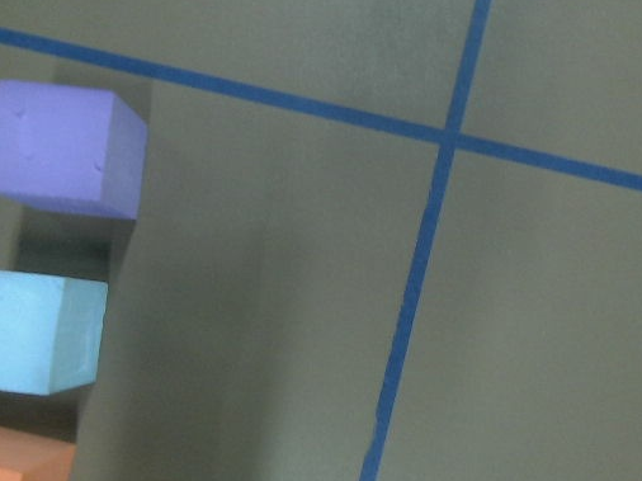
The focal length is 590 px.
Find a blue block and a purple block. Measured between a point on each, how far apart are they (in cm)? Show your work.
Blue block: at (20, 331), depth ≈ 29.9 cm
Purple block: at (66, 144), depth ≈ 30.6 cm
Difference in the image plane ≈ 10.0 cm
Depth difference = 30.6 - 29.9 = 0.7 cm
Distance = √(difference in the image plane² + depth difference²) = √(10.0² + 0.7²) = 10.0 cm
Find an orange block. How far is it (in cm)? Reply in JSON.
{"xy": [1, 475], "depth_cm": 29.6}
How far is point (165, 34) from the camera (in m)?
0.370
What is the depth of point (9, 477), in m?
0.296
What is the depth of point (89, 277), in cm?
36.4
